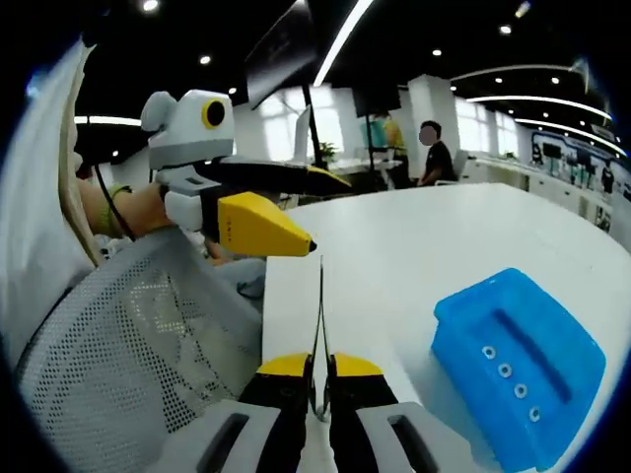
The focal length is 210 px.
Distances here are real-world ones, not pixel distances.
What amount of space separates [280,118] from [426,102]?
279.4 centimetres

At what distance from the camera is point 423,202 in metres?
0.544

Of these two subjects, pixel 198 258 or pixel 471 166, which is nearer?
pixel 198 258

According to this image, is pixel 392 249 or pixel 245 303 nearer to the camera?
pixel 245 303

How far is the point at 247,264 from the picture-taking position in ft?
2.461

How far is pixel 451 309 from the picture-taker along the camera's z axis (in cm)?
13.8

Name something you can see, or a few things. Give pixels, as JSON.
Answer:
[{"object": "mesh chair", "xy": [148, 346]}, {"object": "container", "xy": [519, 365]}]

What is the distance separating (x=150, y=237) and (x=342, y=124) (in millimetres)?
4380

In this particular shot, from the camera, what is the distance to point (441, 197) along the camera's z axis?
22.79 inches

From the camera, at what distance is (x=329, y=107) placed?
345.9 cm

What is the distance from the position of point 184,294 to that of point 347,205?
0.525 m

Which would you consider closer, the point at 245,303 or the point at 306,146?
the point at 245,303

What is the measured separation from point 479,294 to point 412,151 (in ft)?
15.077

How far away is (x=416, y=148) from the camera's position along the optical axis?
368.1 cm

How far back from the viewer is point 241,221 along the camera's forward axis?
93 mm

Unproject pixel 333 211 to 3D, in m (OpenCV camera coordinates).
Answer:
(0.043, -0.116, 0.576)

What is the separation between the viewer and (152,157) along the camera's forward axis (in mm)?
118

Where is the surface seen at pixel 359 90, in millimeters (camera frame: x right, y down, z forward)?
(363, -1440, 1404)
